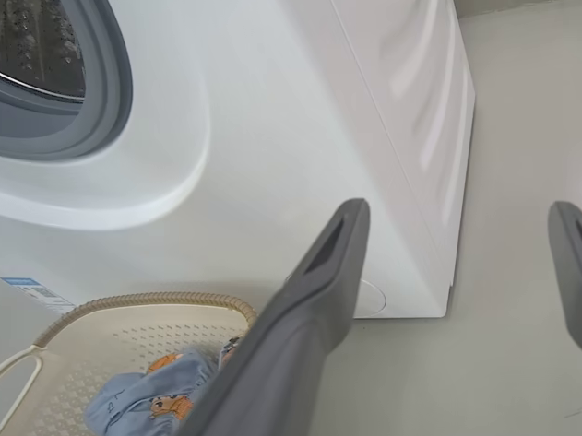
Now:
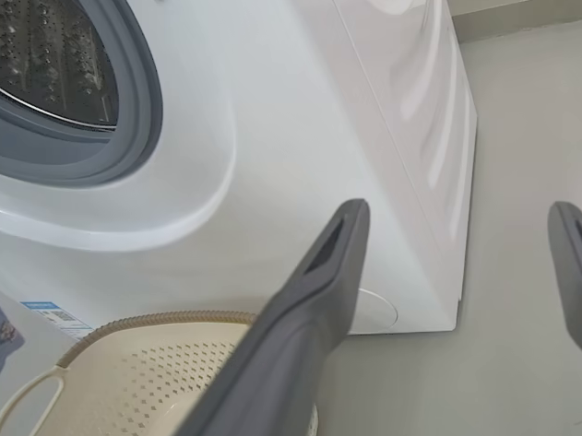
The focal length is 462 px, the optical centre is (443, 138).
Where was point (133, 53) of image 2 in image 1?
[96, 19]
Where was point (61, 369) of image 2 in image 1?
[38, 348]
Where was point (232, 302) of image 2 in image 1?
[214, 284]
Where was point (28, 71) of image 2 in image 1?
[3, 37]
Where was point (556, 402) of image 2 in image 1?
[547, 394]
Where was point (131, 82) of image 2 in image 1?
[96, 51]
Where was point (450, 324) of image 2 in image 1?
[440, 311]
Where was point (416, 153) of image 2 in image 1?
[408, 134]
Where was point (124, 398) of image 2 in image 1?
[105, 378]
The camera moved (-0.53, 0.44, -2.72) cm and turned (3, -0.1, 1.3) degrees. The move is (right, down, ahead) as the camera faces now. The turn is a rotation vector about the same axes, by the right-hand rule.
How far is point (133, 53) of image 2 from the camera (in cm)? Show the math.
Same point in image 1: (96, 19)
Lens distortion: too large to triangulate
Depth by eye: about 32.8 cm
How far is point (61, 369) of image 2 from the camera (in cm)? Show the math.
Same point in image 1: (38, 348)
Lens distortion: too large to triangulate
Depth by eye: about 47.8 cm
